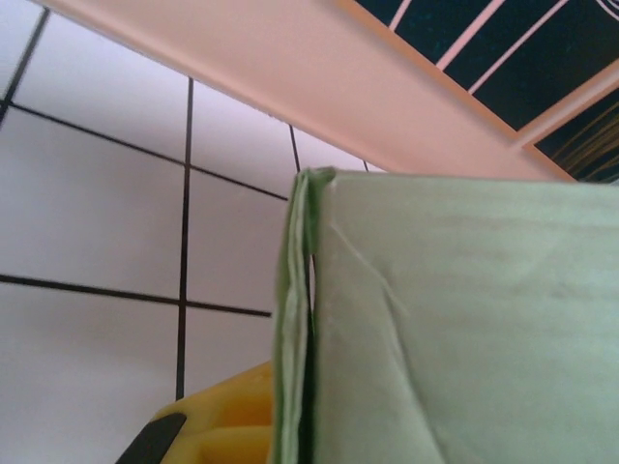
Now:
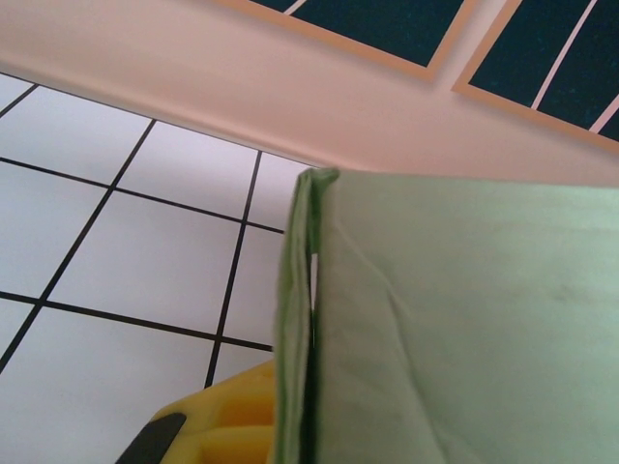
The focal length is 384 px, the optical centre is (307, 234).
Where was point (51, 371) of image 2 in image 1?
out of view
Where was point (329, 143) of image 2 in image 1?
[157, 24]
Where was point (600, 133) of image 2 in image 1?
[444, 71]
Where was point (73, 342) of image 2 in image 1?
out of view
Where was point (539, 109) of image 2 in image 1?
[396, 31]
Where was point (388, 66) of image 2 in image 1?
out of view
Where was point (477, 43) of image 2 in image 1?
out of view
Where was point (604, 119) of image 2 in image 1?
[450, 56]
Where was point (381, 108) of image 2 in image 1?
out of view
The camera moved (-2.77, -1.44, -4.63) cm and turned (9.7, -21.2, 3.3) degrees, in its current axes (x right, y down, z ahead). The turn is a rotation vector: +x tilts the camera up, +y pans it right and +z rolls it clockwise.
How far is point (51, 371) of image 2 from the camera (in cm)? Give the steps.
In image 1: out of view, so can't triangulate
Depth ≈ 19.0 cm
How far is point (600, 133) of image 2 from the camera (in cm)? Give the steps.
In image 1: (444, 71)
Lens distortion: small
Corrected for the turn = (444, 71) rotated by (-9.7, 21.2, -3.3) degrees = (611, 103)
Shift in y = 103 − 133 = -30 px
Pixels from centre = 103 − 234 = -131 px
Depth = (focal length × move down − pixels from centre × move ahead) ÷ shift = (384 × (-1.44) − (-131) × (-4.63)) ÷ (-30) = (-552.96 − 606.53) ÷ (-30) = -1159.49 ÷ (-30) = 38.6 cm
